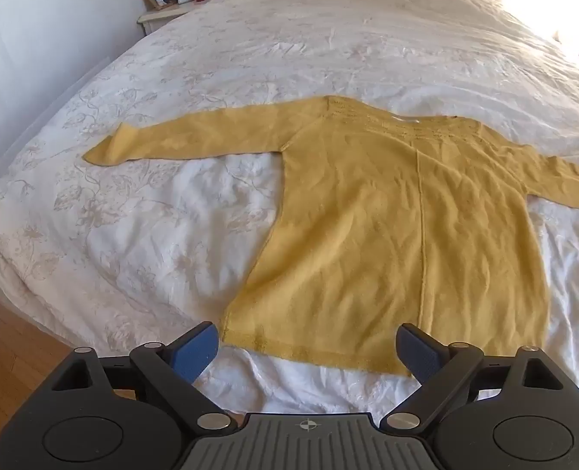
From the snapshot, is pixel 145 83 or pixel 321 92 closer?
pixel 321 92

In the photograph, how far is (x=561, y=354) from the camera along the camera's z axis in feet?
0.881

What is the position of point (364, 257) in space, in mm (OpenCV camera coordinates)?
(87, 26, 365)

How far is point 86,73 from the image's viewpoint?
124.2 cm

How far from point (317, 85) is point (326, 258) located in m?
0.421

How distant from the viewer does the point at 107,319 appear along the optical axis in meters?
0.344

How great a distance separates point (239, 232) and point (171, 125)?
307 millimetres

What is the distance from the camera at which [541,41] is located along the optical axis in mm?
888

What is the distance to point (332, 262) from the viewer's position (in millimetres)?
360

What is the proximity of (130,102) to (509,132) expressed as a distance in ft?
2.693

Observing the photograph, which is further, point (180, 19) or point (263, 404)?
point (180, 19)

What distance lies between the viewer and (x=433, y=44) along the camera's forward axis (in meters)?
0.778

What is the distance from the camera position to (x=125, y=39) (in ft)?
4.570

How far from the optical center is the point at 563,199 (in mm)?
392

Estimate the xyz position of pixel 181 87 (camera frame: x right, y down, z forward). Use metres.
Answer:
(-0.252, -0.344, 0.658)

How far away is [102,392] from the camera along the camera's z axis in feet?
0.208

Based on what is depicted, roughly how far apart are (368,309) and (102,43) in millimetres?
1804

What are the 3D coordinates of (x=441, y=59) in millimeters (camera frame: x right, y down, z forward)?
(403, -489, 708)

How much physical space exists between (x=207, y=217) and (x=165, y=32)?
86.8 cm

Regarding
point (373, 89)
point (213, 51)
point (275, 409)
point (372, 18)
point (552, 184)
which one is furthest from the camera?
point (372, 18)

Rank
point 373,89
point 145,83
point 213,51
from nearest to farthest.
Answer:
1. point 373,89
2. point 145,83
3. point 213,51

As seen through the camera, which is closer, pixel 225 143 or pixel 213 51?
pixel 225 143

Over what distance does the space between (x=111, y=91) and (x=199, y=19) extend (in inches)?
20.86
